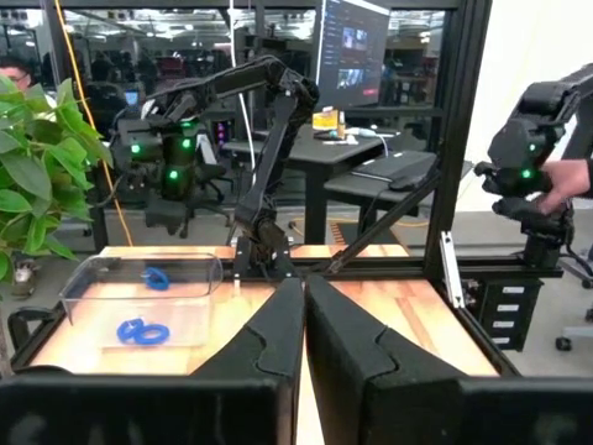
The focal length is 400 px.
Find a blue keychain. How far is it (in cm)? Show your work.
Location: (136, 333)
Edges: (118, 330), (169, 333)
Apparent size = sqrt((169 - 118)^2 + (333 - 330)^2) = 51 px
Actual size: about 9.2 cm
Depth = focal length * actual size / apparent size = 400 * 9.2 / 51 = 72.2 cm
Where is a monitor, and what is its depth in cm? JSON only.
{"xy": [353, 19], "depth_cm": 132.8}
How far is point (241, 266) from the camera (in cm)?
84.2
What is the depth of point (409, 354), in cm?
6.4
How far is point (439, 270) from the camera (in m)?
0.81
